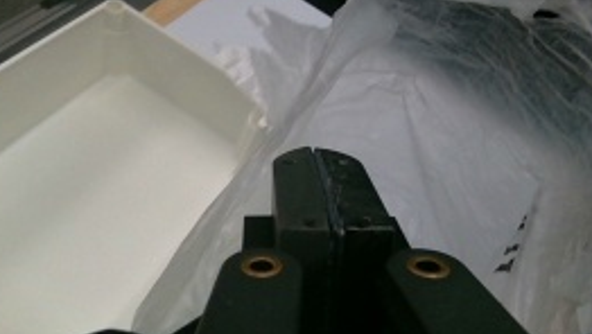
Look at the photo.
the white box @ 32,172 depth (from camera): 0.418 m
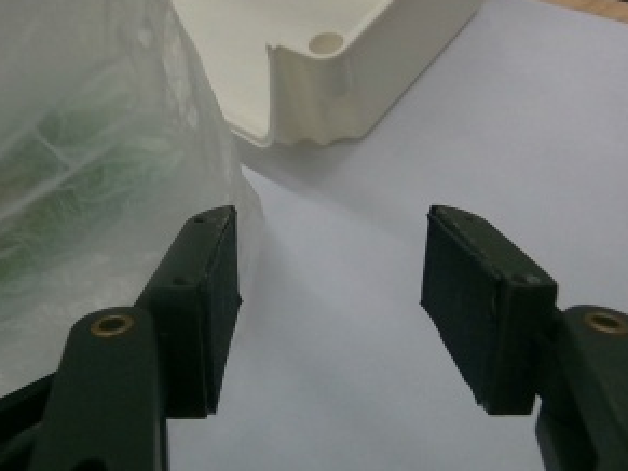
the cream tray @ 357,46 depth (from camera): 0.208 m
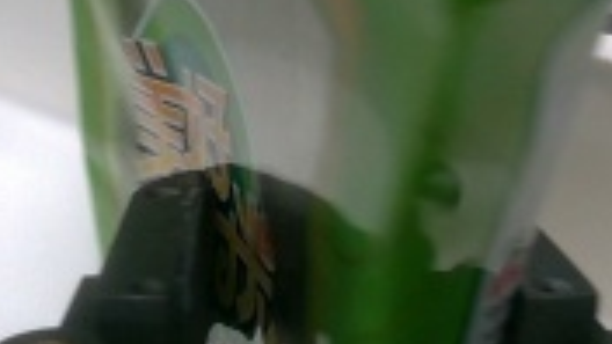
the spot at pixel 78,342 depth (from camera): 0.071 m
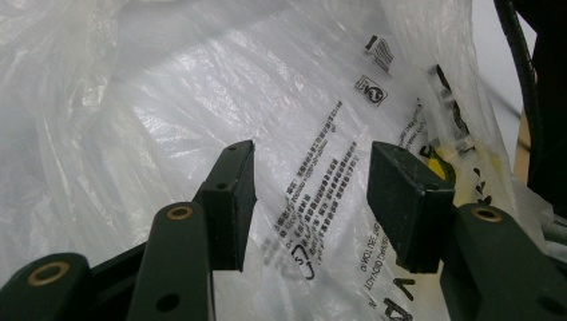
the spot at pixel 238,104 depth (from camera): 0.152 m
